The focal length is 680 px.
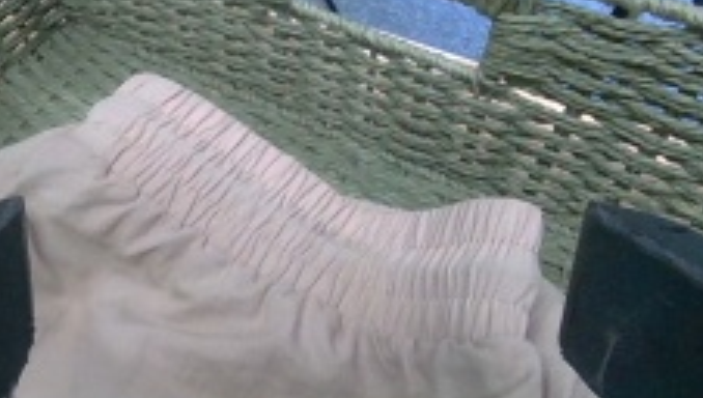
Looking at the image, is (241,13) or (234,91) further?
(234,91)

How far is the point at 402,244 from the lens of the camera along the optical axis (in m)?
0.244

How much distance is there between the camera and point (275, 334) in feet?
0.726

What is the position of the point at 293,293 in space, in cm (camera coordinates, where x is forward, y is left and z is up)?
(23.2, 2.0, -3.3)

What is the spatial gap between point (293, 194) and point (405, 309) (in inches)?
2.39

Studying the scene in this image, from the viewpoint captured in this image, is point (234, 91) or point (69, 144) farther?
point (234, 91)

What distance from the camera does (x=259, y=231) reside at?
243 millimetres

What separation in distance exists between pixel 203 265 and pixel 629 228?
0.166 meters

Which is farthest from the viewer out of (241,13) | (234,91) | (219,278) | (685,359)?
(234,91)

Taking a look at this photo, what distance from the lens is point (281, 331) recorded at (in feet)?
0.727

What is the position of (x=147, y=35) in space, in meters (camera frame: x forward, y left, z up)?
(0.340, 0.106, 0.085)

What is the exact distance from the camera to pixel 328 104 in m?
0.310

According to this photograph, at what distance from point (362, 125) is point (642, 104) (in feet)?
0.376

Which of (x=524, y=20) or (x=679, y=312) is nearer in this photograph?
(x=679, y=312)

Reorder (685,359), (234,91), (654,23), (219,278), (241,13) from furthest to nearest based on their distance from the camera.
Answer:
(234,91), (241,13), (219,278), (654,23), (685,359)

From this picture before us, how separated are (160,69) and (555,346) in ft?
0.777

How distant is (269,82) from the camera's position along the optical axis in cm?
32.0

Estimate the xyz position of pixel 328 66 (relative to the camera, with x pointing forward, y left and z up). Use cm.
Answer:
(29.2, 1.1, 5.6)

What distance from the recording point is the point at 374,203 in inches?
10.78

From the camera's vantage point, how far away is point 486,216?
0.727 feet

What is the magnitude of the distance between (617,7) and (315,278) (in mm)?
124

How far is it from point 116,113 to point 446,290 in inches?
5.35

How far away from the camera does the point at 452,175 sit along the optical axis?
30.7cm
